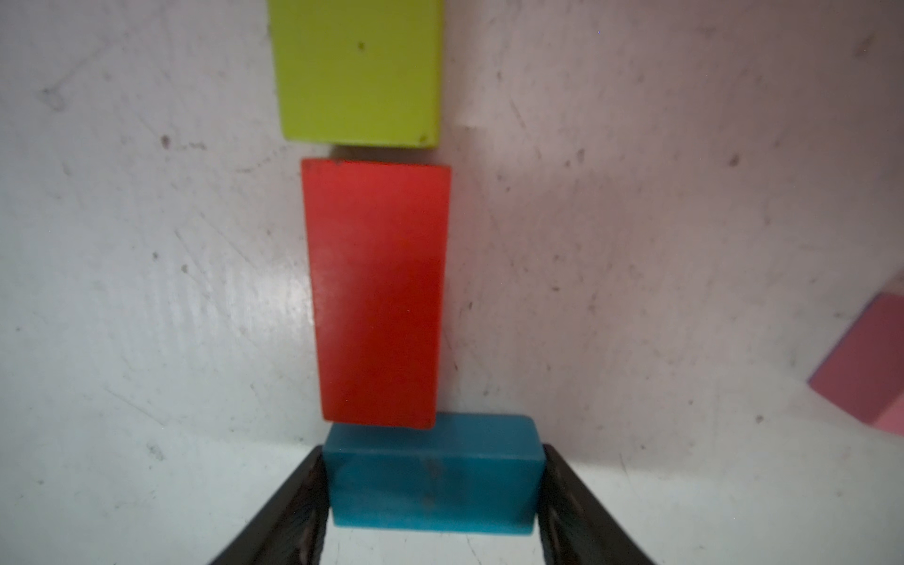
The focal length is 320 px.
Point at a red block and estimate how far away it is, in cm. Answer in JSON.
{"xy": [375, 206], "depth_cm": 6.6}
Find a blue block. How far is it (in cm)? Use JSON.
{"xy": [453, 477], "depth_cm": 8.8}
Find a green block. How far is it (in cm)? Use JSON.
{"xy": [356, 52], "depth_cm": 5.7}
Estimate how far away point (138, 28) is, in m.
0.066
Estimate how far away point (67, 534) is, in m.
0.126
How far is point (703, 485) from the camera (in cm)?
10.5
